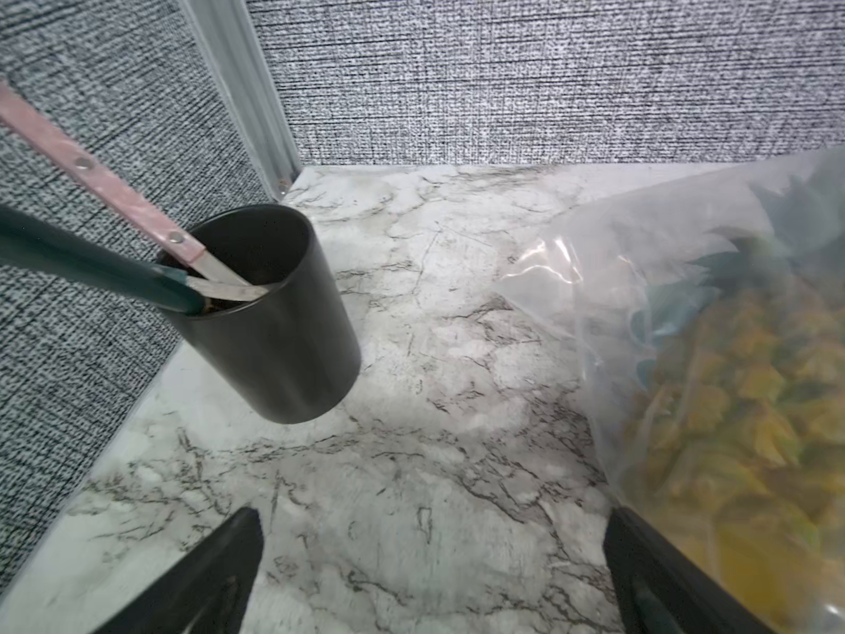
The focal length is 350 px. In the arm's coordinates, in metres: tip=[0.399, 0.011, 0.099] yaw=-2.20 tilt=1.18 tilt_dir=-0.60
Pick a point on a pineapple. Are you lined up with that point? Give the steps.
Pineapple: pixel (779, 417)
Where the gripper would land, going straight down: (441, 578)
Gap right in the picture ≈ 0.109 m
Gap up in the picture ≈ 0.027 m
Picture right, in the arm's axes = (cos(yaw), sin(yaw)) = (cos(-2.20), sin(-2.20)) = (-0.589, -0.808)
Picture up, in the arm's axes = (-sin(yaw), cos(yaw)) = (0.808, -0.589)
Move = gap right · picture right + gap up · picture up = 0.109 · (-0.589, -0.808) + 0.027 · (0.808, -0.589) = (-0.042, -0.104) m
Goal = tip + move = (0.399, 0.011) + (-0.042, -0.104) = (0.357, -0.093) m
Distance to move = √((-0.042)² + (-0.104)²) = 0.112 m
Lined up (within 0.02 m)? 0.112 ≥ 0.02, so no
